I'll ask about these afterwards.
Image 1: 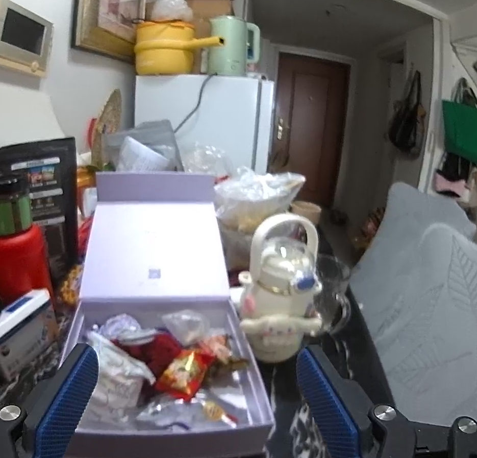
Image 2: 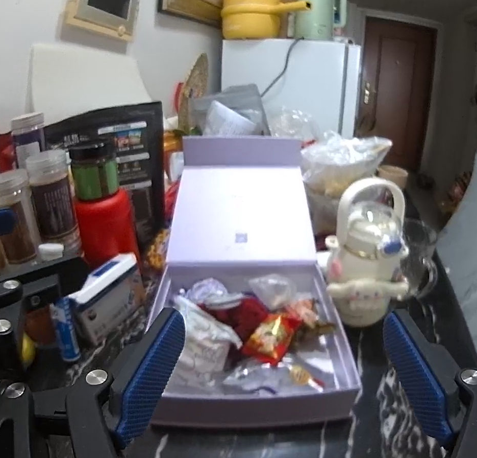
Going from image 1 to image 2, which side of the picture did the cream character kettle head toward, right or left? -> right
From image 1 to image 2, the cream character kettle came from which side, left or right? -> left
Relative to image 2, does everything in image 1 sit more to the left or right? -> left
